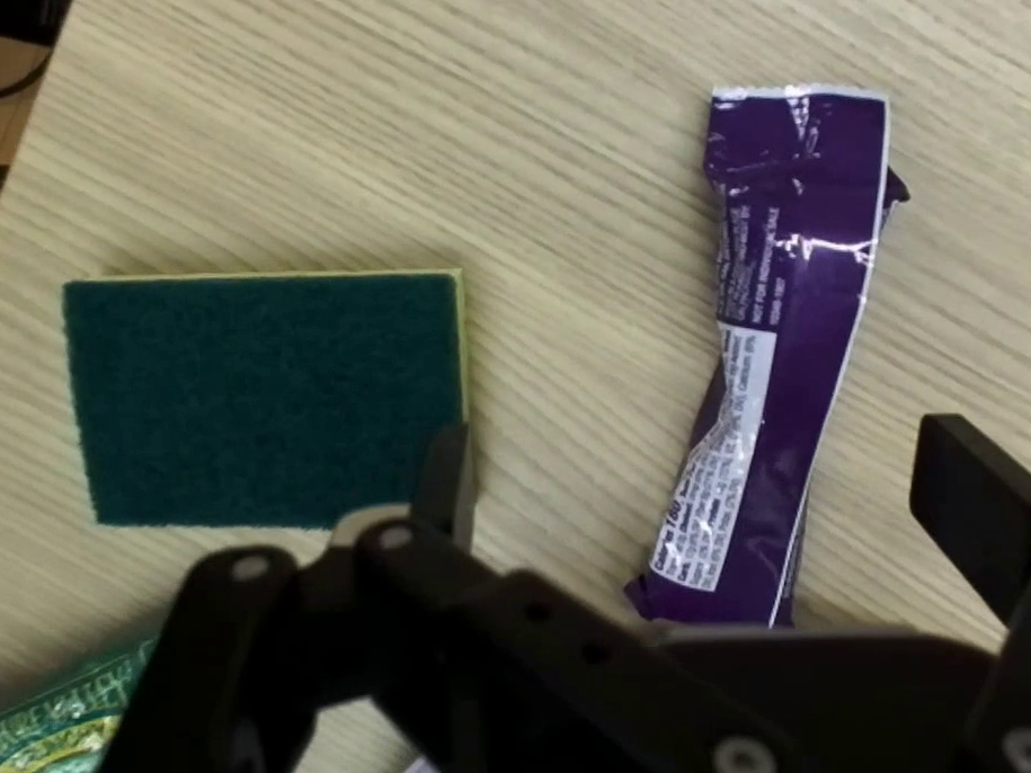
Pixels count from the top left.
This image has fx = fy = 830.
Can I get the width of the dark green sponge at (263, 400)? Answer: 6.9 cm
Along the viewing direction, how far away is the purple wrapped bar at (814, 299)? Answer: 18.7 cm
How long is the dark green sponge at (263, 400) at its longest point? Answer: 11.1 cm
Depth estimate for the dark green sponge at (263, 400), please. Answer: 22.1 cm
